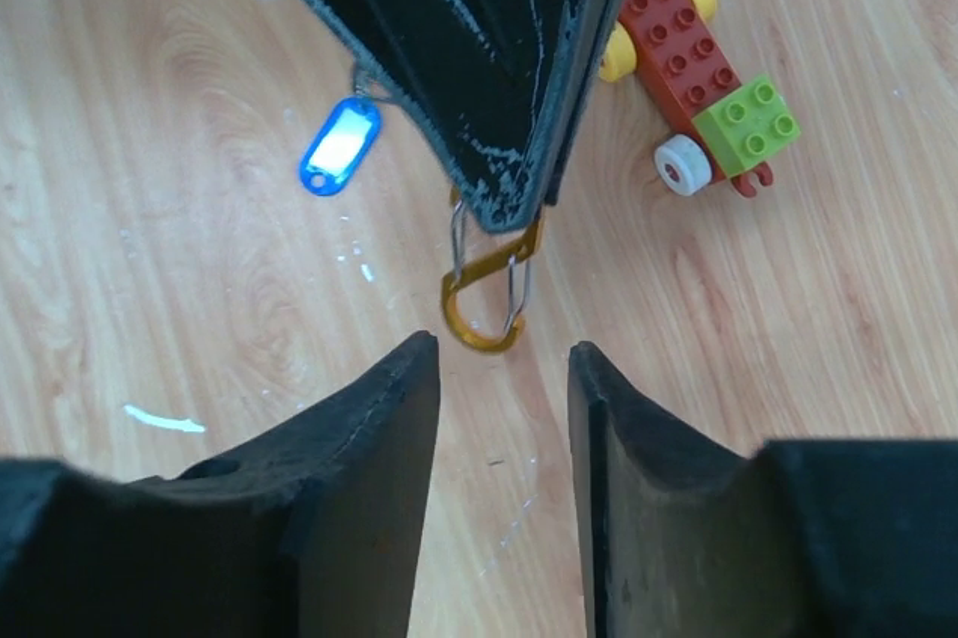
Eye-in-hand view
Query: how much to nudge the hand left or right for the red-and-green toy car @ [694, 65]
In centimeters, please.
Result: 8.1 cm to the right.
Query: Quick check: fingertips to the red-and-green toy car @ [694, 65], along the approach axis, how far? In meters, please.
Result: 0.180 m.
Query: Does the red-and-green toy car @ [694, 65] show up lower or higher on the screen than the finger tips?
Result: Higher.
